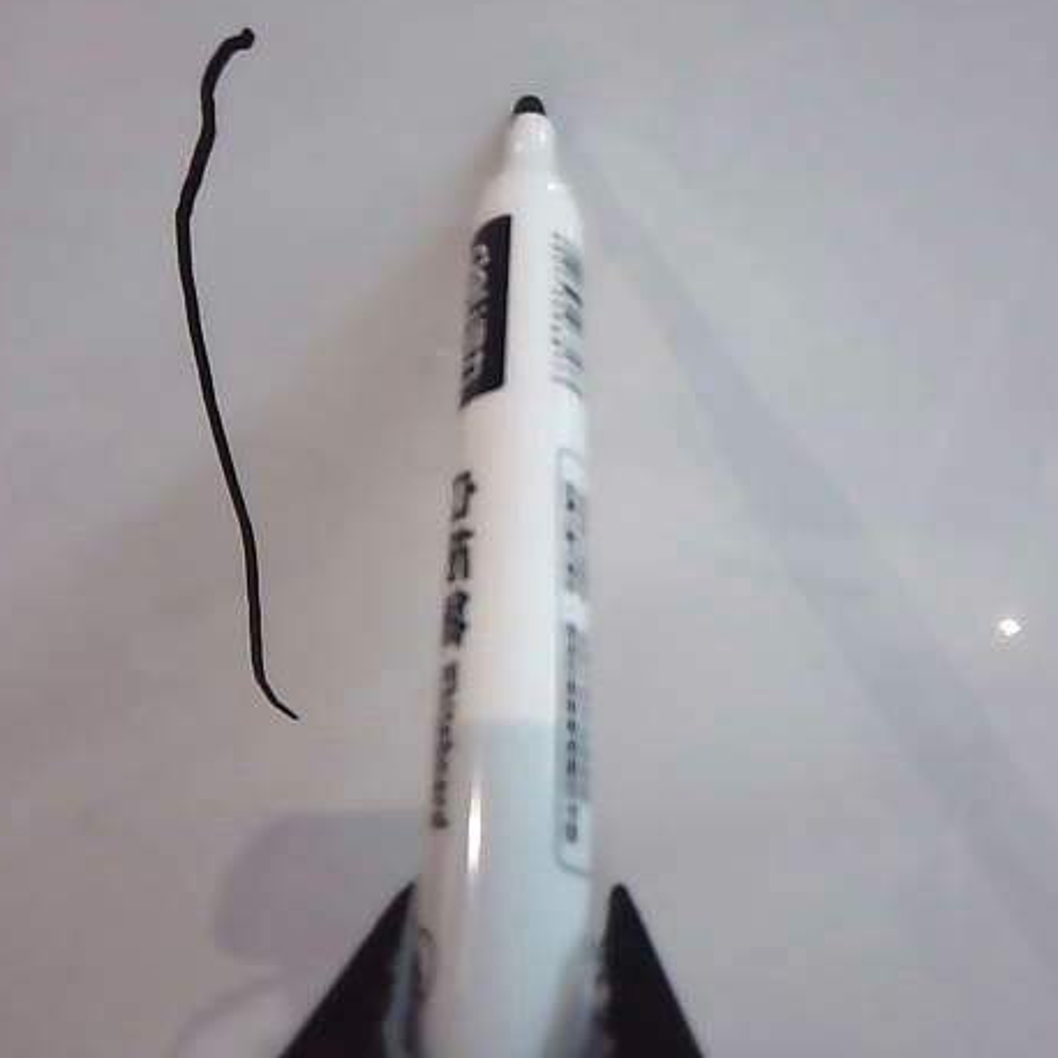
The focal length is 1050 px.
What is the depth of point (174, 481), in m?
0.212
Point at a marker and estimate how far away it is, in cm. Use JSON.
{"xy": [502, 955], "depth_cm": 8.5}
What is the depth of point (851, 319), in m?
0.160
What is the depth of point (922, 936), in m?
0.202
